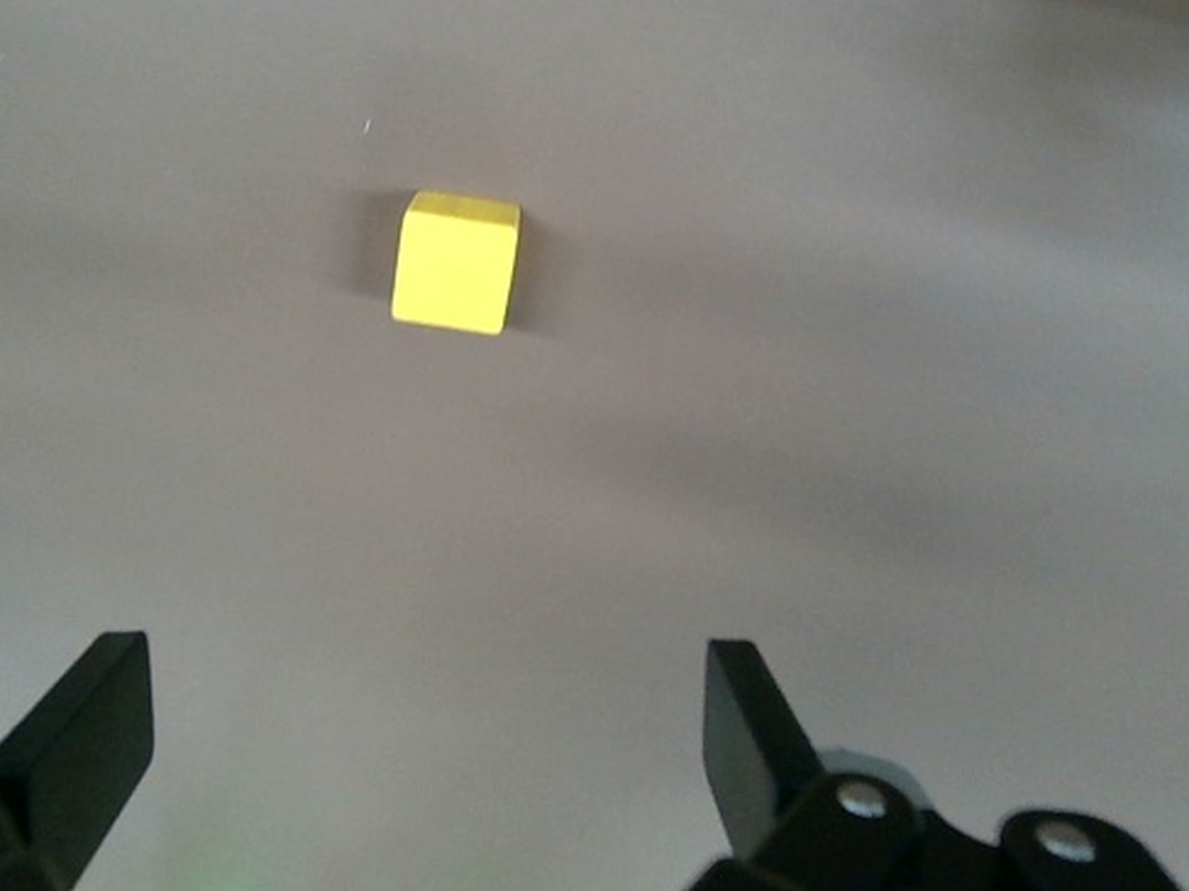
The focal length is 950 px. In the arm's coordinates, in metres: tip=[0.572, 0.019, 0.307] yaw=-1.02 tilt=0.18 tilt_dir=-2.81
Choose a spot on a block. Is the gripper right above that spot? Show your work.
Block: at (457, 264)
Spot straight below the gripper: (491, 285)
Offset right in the picture: about -0.014 m
Offset up in the picture: about 0.009 m
Picture right, in the arm's axes = (cos(yaw), sin(yaw)) = (cos(-1.02), sin(-1.02)) = (0.523, -0.852)
Picture up, in the arm's axes = (-sin(yaw), cos(yaw)) = (0.852, 0.523)
Move = offset right * picture right + offset up * picture up = -0.014 * (0.523, -0.852) + 0.009 * (0.852, 0.523) = (0.000, 0.017) m
Target = tip + move = (0.572, 0.019) + (0.000, 0.017) = (0.572, 0.036) m
Distance to move = sqrt(0.000^2 + 0.017^2) = 0.017 m
Lined up (within 0.02 m)? 0.017 < 0.02, so yes
